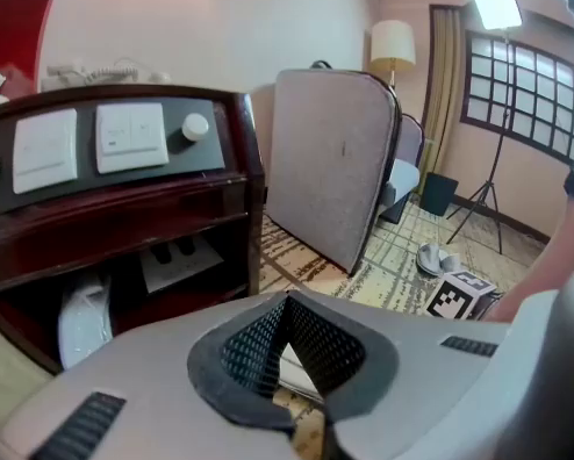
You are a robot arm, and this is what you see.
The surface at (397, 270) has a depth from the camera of 665 mm.
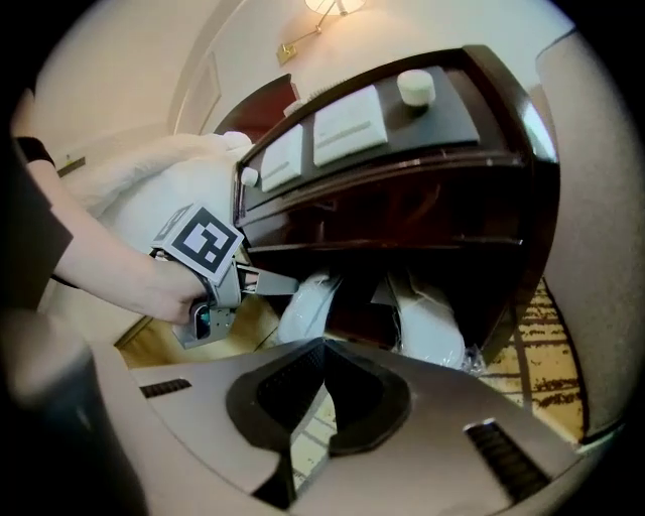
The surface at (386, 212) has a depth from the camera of 139 mm.
